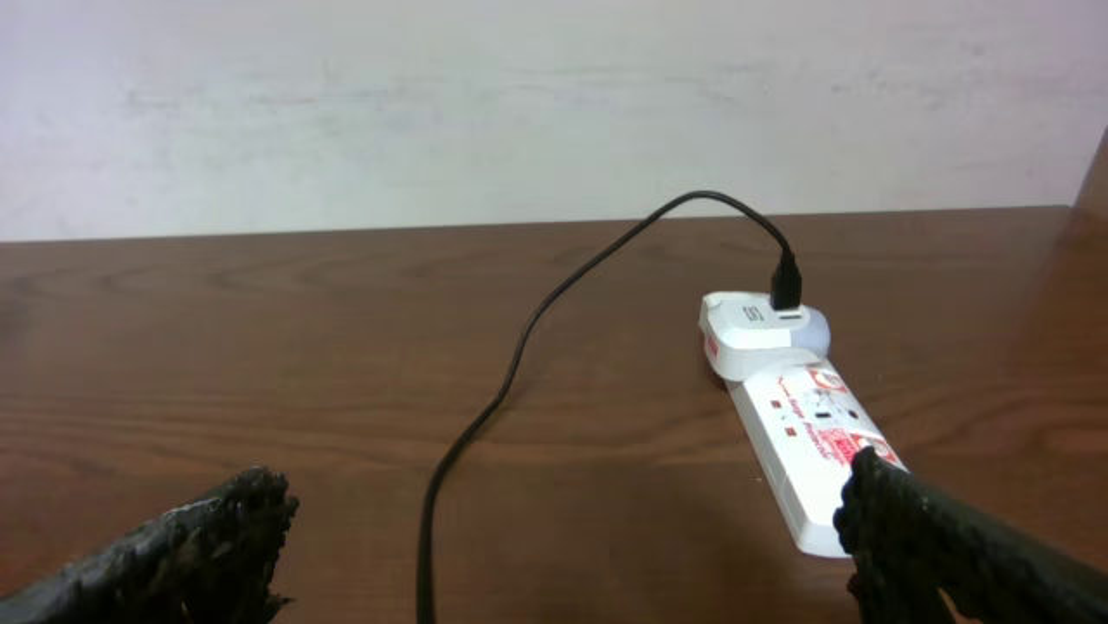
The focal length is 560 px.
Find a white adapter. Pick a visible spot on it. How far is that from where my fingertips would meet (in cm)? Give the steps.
Where the fingertips would meet: pixel (547, 516), depth ≈ 9.5 cm
White adapter: pixel (809, 425), depth ≈ 30.0 cm
Ahead = object depth - fingertip depth = 30.0 - 9.5 = 20.5 cm
Right of the fingertips ≈ 14.0 cm
Down from the fingertips ≈ 2.8 cm
Total distance = sqrt(ahead^2 + right^2 + down^2) = sqrt(20.5^2 + 14.0^2 + 2.8^2) = 25.0 cm
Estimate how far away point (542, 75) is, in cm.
53.7
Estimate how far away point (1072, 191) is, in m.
0.598
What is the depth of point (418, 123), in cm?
56.0
